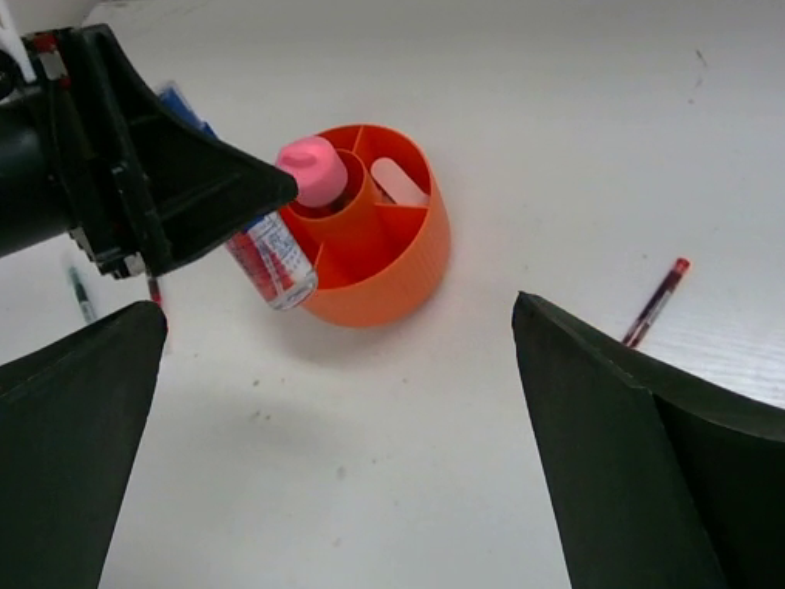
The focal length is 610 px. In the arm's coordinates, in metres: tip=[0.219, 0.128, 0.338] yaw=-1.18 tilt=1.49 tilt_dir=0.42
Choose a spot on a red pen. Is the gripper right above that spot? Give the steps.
Red pen: pixel (680, 269)
Going straight down, the gripper lands at: (513, 525)
Error right in the picture ≈ 0.145 m
Error up in the picture ≈ 0.159 m
Picture right, in the arm's axes = (cos(yaw), sin(yaw)) = (cos(-1.18), sin(-1.18)) = (0.381, -0.925)
Picture up, in the arm's axes = (-sin(yaw), cos(yaw)) = (0.925, 0.381)
Move = error right · picture right + error up · picture up = 0.145 · (0.381, -0.925) + 0.159 · (0.925, 0.381) = (0.202, -0.074) m
New position = tip + move = (0.219, 0.128) + (0.202, -0.074) = (0.421, 0.054) m
Distance to move = √(0.202² + (-0.074)²) = 0.215 m
Lined up (within 0.02 m)? 0.215 ≥ 0.02, so no
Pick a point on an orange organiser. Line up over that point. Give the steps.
Orange organiser: pixel (377, 254)
Going straight down, the gripper lands at: (513, 525)
Error right in the picture ≈ -0.066 m
Error up in the picture ≈ 0.184 m
Picture right, in the arm's axes = (cos(yaw), sin(yaw)) = (cos(-1.18), sin(-1.18)) = (0.381, -0.925)
Picture up, in the arm's axes = (-sin(yaw), cos(yaw)) = (0.925, 0.381)
Move = error right · picture right + error up · picture up = -0.066 · (0.381, -0.925) + 0.184 · (0.925, 0.381) = (0.145, 0.131) m
New position = tip + move = (0.219, 0.128) + (0.145, 0.131) = (0.364, 0.259) m
Distance to move = √(0.145² + 0.131²) = 0.195 m
Lined up before the move (within 0.02 m)? 0.195 ≥ 0.02, so no
